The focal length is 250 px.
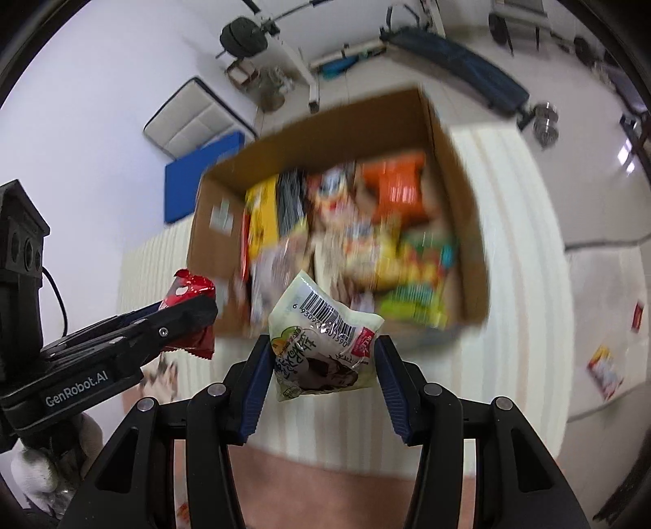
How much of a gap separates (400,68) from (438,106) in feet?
1.57

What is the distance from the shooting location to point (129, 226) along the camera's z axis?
75.6 cm

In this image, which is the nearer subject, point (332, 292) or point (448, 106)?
point (332, 292)

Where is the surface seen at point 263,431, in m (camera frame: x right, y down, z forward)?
(-0.088, 0.235, 0.322)

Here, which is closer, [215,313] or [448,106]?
[215,313]

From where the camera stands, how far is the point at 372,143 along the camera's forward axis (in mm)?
280

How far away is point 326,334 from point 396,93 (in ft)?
0.82

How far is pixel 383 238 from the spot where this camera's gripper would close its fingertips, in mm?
137

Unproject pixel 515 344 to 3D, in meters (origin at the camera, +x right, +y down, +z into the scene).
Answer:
(0.210, 0.074, 0.206)

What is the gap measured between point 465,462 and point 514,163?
1.225 feet

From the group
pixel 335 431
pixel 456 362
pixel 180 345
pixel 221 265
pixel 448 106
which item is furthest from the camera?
pixel 448 106

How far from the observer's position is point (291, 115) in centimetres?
148.0

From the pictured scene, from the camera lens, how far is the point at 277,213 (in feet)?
1.03

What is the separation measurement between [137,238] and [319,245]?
35.55 inches

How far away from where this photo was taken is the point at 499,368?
0.21 metres

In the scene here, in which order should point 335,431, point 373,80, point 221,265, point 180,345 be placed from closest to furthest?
point 180,345
point 335,431
point 221,265
point 373,80

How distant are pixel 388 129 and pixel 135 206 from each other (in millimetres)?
991

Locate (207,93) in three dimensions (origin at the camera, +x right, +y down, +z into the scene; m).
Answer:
(-0.429, -0.684, 0.682)

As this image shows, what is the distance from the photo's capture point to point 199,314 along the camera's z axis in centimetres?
11.1

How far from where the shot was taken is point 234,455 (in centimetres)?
33.9

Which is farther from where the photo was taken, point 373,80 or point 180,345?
point 373,80

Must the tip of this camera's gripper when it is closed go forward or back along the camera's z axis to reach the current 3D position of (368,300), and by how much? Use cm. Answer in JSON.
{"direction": "forward", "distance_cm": 11.9}

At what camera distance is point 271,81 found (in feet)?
4.65

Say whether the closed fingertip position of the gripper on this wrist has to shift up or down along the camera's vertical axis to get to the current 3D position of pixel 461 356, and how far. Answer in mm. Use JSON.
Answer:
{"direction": "down", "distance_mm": 50}

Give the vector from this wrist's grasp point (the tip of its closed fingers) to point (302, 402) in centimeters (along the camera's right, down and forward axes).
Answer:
(-2.8, 13.2, 17.6)

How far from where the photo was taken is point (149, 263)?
58.0 centimetres

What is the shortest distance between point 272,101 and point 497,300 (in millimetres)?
1946
